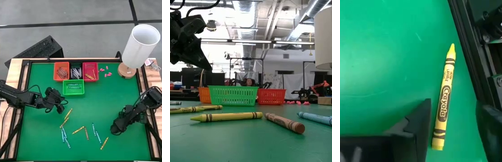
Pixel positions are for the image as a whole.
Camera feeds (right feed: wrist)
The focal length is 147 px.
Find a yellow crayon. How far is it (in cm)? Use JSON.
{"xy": [443, 106], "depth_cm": 12.5}
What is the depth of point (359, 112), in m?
0.093
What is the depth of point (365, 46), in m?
0.102
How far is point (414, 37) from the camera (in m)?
0.128
